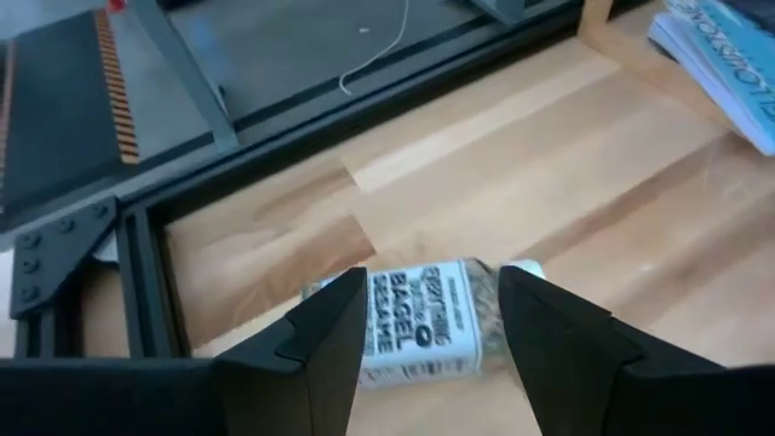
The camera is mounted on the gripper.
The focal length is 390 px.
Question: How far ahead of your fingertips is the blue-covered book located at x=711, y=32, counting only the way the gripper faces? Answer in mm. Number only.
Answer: 210

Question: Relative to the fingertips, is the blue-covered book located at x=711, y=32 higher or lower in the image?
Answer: higher

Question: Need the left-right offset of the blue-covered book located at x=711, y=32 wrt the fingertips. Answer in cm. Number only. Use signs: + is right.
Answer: +21.7

